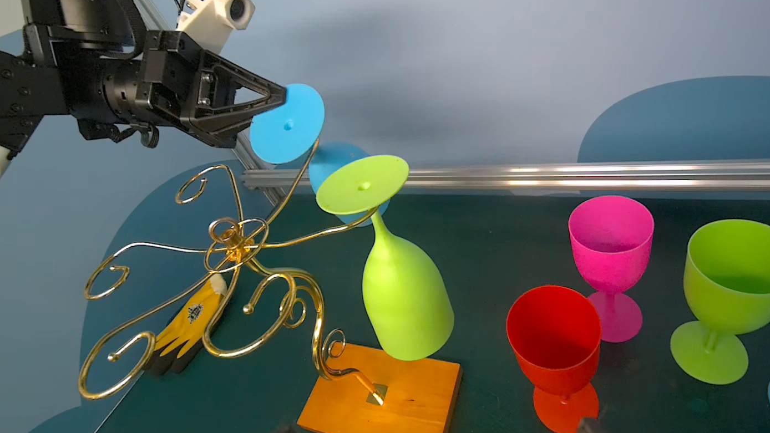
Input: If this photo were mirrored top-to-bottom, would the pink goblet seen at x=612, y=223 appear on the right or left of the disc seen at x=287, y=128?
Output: Right
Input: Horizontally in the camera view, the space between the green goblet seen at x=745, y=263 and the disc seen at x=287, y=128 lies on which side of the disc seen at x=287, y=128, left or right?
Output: Right
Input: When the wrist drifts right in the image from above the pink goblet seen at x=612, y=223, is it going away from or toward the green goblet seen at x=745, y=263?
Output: Toward
